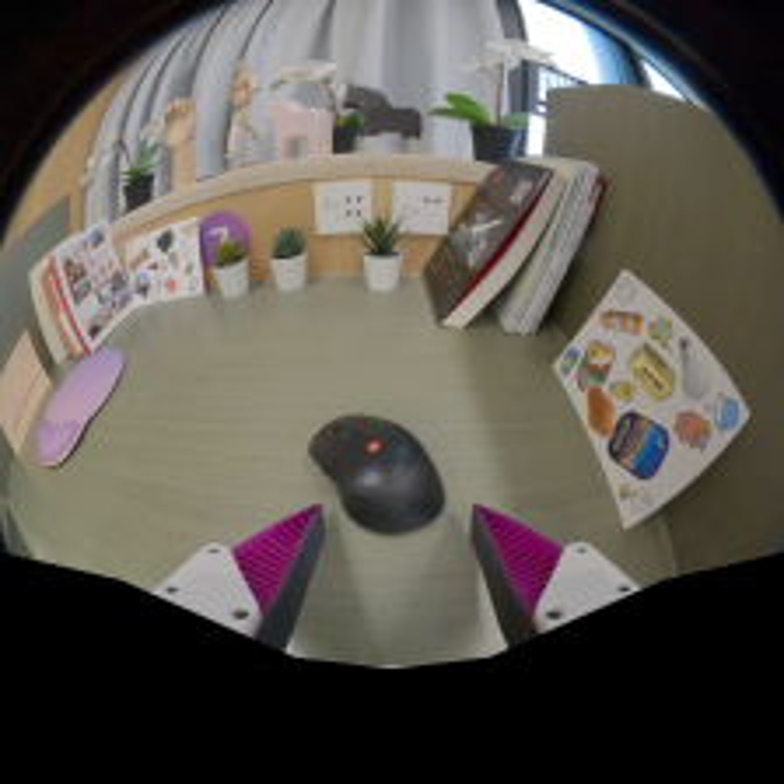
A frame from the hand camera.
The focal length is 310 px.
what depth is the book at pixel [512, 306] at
About 35.6cm
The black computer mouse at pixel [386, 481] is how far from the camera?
About 18.1cm
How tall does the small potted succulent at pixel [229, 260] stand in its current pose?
About 8.6cm
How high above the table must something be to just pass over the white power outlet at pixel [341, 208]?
About 15.6cm
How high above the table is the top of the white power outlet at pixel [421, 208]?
About 15.9cm
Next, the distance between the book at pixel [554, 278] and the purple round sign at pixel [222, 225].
About 51.8cm
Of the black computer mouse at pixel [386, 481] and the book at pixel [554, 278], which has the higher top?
The book
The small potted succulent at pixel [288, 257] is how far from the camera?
About 42.3cm
